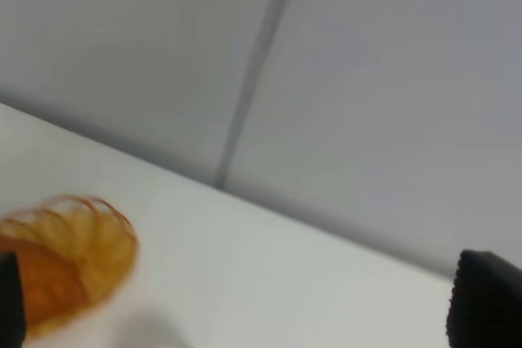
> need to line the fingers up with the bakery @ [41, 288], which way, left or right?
left
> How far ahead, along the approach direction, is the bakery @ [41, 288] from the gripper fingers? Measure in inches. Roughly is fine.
12
